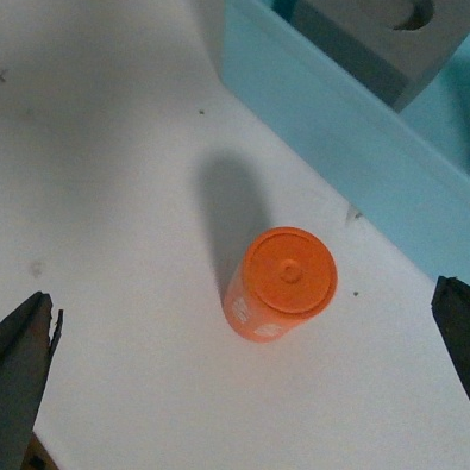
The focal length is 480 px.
If a curtain were drawn across the photo starting from the right edge, would the blue box located at (x=406, y=167) be hidden before the centre is? yes
Which border of the image, left or right, is nearer to the blue box located at (x=406, y=167)? right
